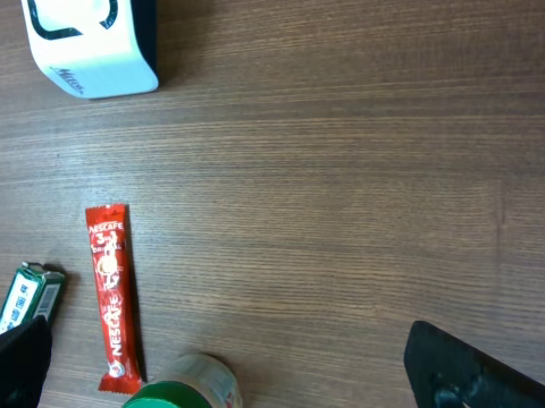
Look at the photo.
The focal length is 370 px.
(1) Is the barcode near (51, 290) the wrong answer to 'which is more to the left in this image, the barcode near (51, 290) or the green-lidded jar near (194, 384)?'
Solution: No.
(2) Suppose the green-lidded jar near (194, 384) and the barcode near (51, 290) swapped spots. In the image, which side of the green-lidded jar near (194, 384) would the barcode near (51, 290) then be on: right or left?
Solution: Right.
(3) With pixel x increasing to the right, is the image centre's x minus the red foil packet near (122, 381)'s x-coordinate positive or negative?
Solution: Positive.
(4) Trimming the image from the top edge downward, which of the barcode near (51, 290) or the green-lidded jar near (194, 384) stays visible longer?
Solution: The green-lidded jar.
